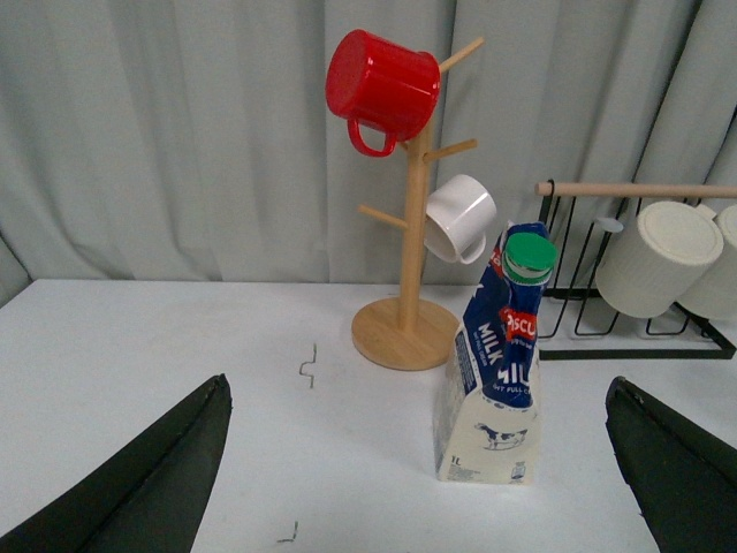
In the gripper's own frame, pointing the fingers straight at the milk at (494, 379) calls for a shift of 0.072 meters to the right and 0.130 meters down.
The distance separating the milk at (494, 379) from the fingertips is 0.208 meters.
